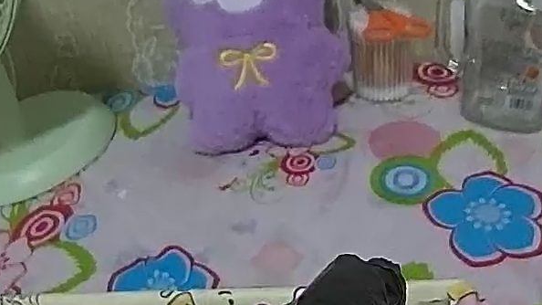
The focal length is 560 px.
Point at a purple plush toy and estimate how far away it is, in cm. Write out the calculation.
Position in the image: (262, 63)
Edge pixels: (176, 30), (323, 12)
Size in the image = √((323 - 176)² + (30 - 12)²) = 148 px
Actual size ≈ 11.9 cm
Depth = focal length × actual size / size in the image = 560 × 11.9 / 148 = 45.0 cm
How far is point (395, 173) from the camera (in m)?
0.403
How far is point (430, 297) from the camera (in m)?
0.190
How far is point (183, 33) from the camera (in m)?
0.436
